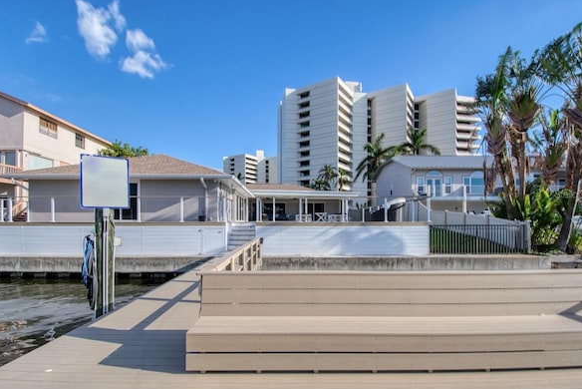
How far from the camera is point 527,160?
14.4m

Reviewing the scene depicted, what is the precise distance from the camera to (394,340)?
2923 mm

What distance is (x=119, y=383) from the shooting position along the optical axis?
2831mm

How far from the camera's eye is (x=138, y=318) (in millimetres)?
4704

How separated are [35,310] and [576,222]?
62.0 ft

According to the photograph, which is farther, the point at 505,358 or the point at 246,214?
the point at 246,214

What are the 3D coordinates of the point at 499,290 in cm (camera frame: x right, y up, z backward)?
(223, -103, -339)

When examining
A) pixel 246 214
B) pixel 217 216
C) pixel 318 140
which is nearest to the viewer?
pixel 217 216

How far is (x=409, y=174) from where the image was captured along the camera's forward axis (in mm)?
25653

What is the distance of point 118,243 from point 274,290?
3.56 m

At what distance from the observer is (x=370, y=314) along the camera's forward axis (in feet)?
10.9

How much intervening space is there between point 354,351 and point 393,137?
219ft

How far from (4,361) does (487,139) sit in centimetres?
1577

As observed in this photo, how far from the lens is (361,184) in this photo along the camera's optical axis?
203 feet

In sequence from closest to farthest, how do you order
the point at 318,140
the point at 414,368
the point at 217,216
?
1. the point at 414,368
2. the point at 217,216
3. the point at 318,140

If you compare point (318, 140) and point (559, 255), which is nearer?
point (559, 255)

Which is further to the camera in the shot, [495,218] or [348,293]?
[495,218]

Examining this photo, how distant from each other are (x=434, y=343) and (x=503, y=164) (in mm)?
14168

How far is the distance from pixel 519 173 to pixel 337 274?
14213mm

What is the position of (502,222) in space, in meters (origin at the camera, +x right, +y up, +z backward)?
(8.41, -1.13, -12.59)

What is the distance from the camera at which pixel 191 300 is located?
556 centimetres

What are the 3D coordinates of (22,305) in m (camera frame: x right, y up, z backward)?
(-6.51, -2.69, -7.36)

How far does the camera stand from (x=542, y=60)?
10.7 meters
